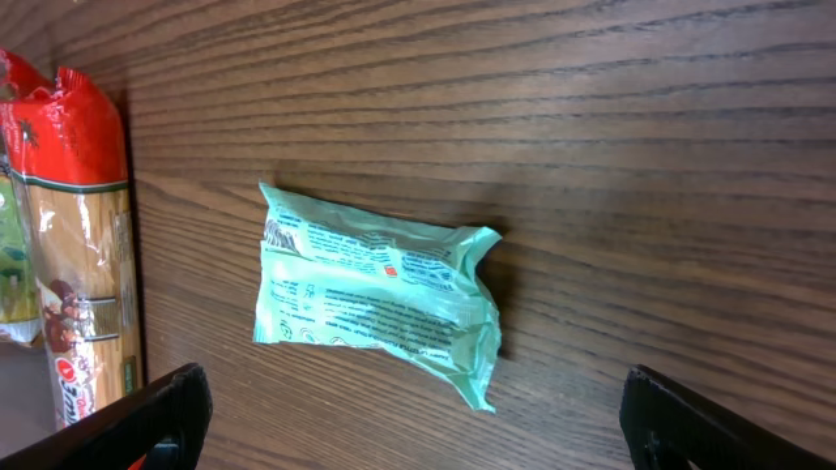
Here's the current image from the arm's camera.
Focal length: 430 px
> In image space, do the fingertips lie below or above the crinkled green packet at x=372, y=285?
Below.
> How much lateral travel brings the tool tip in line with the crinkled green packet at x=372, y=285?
Left 1.8 centimetres.
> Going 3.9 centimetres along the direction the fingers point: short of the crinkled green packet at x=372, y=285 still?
Yep.
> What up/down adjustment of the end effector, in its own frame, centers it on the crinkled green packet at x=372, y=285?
Down 2.6 centimetres.
